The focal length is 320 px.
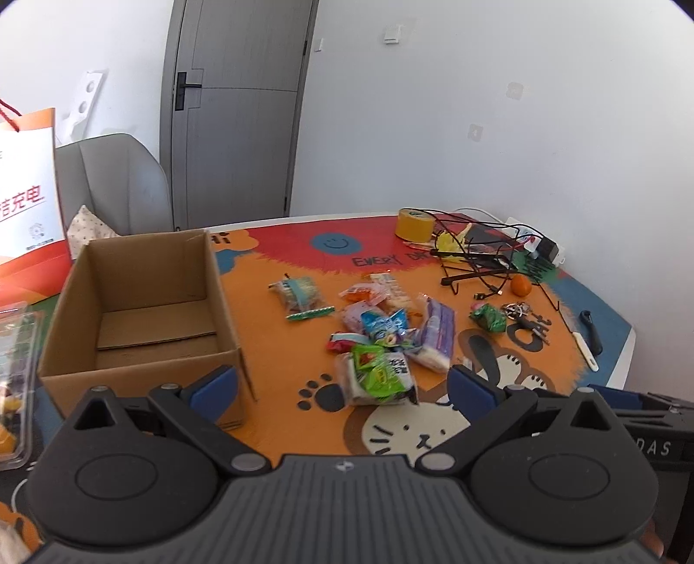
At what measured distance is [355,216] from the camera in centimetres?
73.4

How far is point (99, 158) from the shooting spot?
690 millimetres

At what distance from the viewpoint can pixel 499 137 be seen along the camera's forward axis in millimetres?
817

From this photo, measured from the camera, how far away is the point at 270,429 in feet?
0.866

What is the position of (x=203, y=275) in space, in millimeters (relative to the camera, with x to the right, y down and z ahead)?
(-170, -19, 366)

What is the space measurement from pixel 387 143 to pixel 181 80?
123.2 centimetres

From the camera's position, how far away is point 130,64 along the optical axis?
3.712 ft

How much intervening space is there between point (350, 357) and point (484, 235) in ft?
2.098

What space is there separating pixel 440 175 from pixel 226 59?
1.423 m

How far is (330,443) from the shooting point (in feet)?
0.862

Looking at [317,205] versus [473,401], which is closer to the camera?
[473,401]

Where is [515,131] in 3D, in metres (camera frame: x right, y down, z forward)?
(0.503, -0.465, 0.762)

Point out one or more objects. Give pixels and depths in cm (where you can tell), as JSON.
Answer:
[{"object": "empty open cardboard box", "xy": [143, 313], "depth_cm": 34.3}, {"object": "small green packet", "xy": [488, 317], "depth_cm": 42.3}, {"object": "plastic food tray", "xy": [13, 347]}, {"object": "long purple-labelled pack", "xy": [436, 336], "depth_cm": 35.9}]

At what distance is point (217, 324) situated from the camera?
0.314m

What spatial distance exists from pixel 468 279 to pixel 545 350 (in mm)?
199

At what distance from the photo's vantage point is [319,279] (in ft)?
1.589

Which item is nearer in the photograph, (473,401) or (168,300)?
(473,401)

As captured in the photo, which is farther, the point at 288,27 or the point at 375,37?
the point at 288,27
